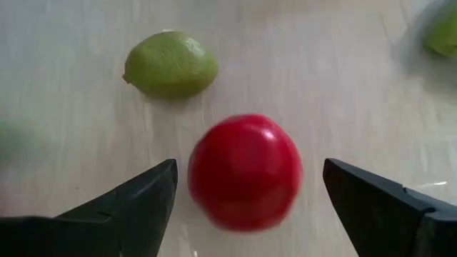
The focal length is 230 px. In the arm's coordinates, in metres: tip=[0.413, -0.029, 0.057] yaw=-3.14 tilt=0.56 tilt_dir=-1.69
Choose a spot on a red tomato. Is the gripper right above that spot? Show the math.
Red tomato: at (245, 171)
Going straight down, the gripper lands at: (251, 168)
Offset right in the picture ≈ -0.003 m
Offset up in the picture ≈ -0.001 m
Picture right, in the arm's axes = (cos(yaw), sin(yaw)) = (cos(-3.14), sin(-3.14)) = (-1.000, -0.002)
Picture up, in the arm's axes = (-sin(yaw), cos(yaw)) = (0.002, -1.000)
Move = offset right × picture right + offset up × picture up = -0.003 × (-1.000, -0.002) + (-0.001) × (0.002, -1.000) = (0.003, 0.001) m
Goal = tip + move = (0.413, -0.029) + (0.003, 0.001) = (0.416, -0.028) m
Distance to move = √(0.003² + 0.001²) = 0.003 m
Lined up (within 0.02 m)? 0.003 < 0.02, so yes
